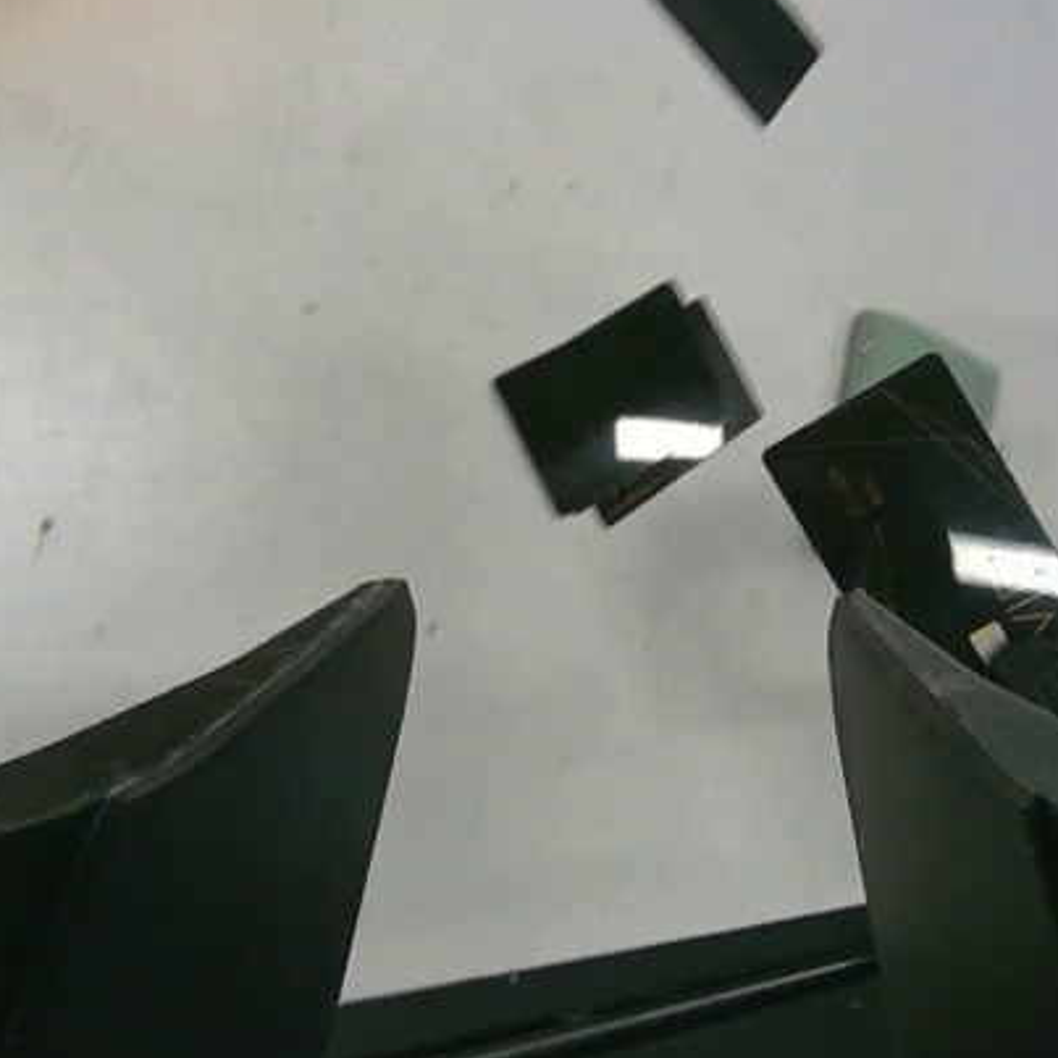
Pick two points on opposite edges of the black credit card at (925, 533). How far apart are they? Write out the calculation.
Actual span ~ 7.2 cm
Endpoints: (848, 403), (992, 645)
Apparent span = sqrt((992 - 848)**2 + (645 - 403)**2) = 282 px
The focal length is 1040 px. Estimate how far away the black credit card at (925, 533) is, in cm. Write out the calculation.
Depth = focal length * actual span / apparent span = 1040 * 7.2 / 282 = 26.6 cm
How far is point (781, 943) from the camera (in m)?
0.398
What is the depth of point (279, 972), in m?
0.101
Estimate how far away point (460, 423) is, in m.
0.344
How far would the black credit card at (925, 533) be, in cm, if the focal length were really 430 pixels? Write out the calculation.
Depth = focal length * actual span / apparent span = 430 * 7.2 / 282 = 11.0 cm
